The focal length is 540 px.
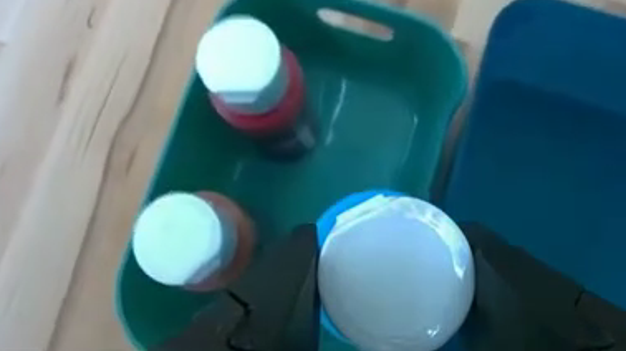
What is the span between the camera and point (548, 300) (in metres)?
0.071

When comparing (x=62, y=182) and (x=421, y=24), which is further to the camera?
(x=62, y=182)

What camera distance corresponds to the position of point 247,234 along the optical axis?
19.1 cm

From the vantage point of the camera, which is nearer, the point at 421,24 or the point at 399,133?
the point at 421,24

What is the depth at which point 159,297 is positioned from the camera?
0.701 feet

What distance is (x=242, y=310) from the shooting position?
70 millimetres

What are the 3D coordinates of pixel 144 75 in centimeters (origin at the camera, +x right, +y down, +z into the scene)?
(-8.6, -5.1, 27.7)

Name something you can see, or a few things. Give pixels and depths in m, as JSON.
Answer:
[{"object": "small green tray", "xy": [376, 80], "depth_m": 0.258}, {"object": "white-capped paint bottle", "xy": [396, 269], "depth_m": 0.089}]

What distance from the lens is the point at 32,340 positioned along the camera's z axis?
0.864 feet

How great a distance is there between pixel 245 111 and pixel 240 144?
0.260 feet

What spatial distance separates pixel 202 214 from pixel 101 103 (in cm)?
14.7

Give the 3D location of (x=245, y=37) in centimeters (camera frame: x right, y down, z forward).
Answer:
(-2.1, -4.3, 16.6)

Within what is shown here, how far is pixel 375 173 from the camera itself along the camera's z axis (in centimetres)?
25.7

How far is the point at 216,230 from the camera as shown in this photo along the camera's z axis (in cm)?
15.9

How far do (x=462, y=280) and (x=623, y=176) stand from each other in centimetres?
20.4

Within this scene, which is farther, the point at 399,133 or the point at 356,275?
the point at 399,133

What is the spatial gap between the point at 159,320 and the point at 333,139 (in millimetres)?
112

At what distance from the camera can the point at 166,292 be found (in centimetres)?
21.8
